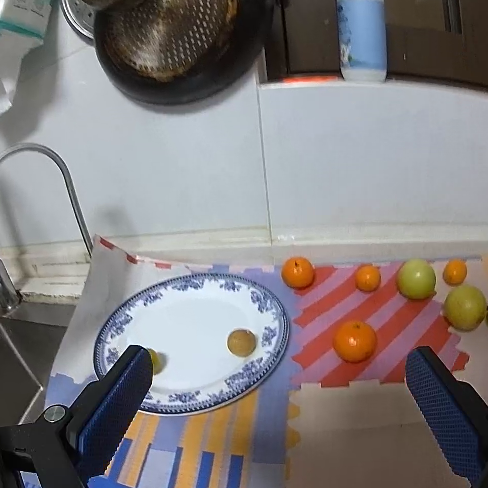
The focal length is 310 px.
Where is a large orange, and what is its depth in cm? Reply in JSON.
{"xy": [354, 340], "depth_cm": 27.8}
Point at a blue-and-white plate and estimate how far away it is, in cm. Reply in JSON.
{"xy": [187, 317], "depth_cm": 36.2}
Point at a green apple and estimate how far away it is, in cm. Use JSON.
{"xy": [416, 275], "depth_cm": 34.6}
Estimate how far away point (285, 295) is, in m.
0.389
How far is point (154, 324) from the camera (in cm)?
35.1
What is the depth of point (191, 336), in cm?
33.3
